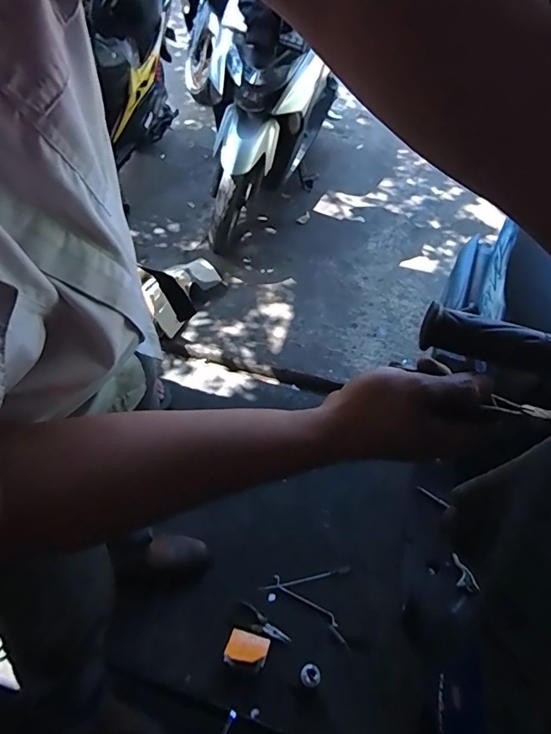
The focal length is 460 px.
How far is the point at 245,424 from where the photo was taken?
0.333 meters

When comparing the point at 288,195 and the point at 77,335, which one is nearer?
the point at 77,335

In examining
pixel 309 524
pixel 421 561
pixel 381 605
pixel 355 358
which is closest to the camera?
pixel 421 561

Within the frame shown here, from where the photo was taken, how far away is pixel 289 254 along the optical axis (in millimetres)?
2199

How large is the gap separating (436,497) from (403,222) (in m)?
1.742

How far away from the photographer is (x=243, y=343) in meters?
1.817

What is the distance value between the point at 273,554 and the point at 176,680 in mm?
370

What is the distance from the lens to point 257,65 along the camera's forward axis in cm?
165.4

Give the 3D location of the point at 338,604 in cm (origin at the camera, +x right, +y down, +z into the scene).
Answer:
(16.0, 60.3, 116.3)

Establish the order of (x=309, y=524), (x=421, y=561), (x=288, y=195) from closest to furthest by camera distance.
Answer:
(x=421, y=561) < (x=309, y=524) < (x=288, y=195)

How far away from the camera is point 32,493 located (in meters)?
0.291

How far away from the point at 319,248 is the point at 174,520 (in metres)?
1.480

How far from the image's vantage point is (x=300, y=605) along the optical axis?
3.819 feet

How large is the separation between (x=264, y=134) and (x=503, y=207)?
176.3cm

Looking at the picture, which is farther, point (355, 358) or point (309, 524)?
point (355, 358)

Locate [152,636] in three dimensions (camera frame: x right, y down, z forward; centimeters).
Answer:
(-29.2, 63.8, 108.5)

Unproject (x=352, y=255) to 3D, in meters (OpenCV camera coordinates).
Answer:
(0.372, -0.537, 2.197)

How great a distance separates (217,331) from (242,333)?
0.331ft

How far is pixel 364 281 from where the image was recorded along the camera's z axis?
82.40 inches

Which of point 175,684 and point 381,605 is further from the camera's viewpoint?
point 381,605

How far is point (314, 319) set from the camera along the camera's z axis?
191.5 centimetres

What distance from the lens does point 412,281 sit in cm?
209.4

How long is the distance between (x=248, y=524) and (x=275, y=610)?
10.06 inches
